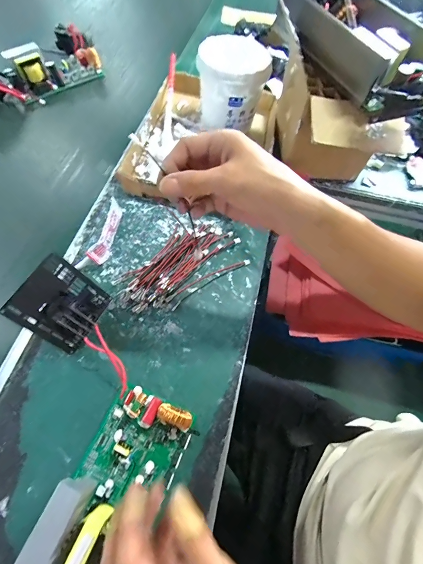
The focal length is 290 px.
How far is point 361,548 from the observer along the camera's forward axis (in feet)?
0.943

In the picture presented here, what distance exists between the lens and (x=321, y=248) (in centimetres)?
29.0

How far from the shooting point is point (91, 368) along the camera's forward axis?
362mm

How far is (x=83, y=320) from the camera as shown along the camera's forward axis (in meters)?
0.348

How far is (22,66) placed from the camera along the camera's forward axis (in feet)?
1.974

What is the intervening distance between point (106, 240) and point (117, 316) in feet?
0.360

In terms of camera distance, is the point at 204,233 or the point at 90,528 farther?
the point at 204,233

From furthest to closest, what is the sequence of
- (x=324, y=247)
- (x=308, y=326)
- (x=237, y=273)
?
1. (x=308, y=326)
2. (x=237, y=273)
3. (x=324, y=247)

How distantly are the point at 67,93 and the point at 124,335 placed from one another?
56.9 cm

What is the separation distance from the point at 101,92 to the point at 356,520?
87.1 centimetres

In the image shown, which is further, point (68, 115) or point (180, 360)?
point (68, 115)

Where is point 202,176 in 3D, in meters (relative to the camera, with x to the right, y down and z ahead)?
(-0.008, -0.087, 0.243)

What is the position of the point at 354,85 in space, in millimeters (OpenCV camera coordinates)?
(194, -267, 400)

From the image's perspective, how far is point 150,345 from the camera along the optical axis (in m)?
0.379

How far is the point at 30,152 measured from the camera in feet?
2.021

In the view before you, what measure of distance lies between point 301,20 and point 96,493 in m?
0.682

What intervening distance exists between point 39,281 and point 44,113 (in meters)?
0.472

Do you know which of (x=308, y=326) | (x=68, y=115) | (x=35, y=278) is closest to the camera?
(x=35, y=278)

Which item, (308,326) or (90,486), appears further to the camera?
(308,326)

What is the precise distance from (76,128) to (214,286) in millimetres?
518

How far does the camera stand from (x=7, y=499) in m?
0.298

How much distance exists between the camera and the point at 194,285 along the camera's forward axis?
0.421m

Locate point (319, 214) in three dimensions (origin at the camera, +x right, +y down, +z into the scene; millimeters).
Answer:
(98, -61, 267)
